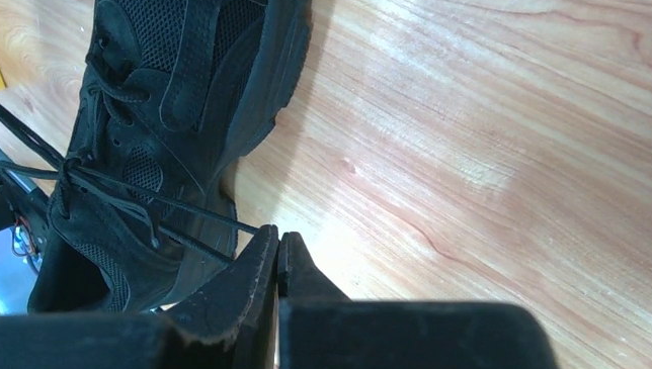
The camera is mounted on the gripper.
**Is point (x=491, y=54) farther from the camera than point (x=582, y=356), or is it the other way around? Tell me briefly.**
Point (x=582, y=356).

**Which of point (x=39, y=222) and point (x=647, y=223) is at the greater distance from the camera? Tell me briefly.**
Looks like point (x=39, y=222).

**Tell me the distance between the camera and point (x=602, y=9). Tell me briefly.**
14.1 cm or so.

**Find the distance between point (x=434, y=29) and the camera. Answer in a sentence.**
Its depth is about 17.2 cm.

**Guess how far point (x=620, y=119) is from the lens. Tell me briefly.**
Roughly 15.0 cm from the viewpoint.

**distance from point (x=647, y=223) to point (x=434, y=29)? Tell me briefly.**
Around 10.3 cm, point to point.

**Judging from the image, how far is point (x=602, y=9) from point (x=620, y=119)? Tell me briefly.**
approx 3.6 cm

